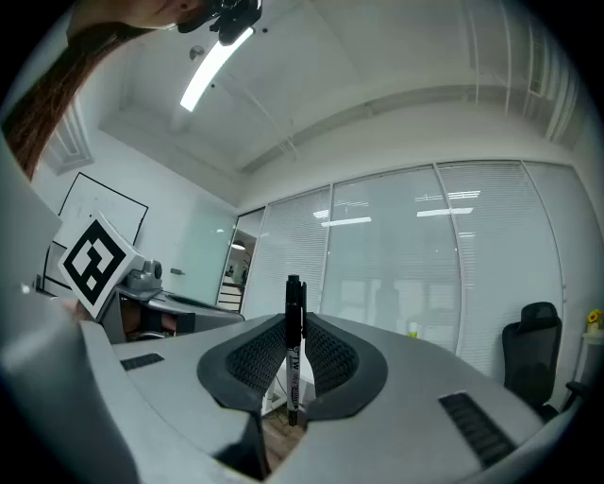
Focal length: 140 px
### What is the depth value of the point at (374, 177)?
The depth is 126.9 cm.

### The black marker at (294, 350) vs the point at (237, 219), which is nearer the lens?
The black marker at (294, 350) is closer to the camera.

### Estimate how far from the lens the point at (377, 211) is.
About 115.6 cm from the camera.

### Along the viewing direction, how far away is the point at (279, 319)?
Around 9.4 cm.

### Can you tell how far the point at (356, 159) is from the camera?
I'd estimate 143.4 cm.

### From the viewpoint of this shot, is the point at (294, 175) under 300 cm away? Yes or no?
yes

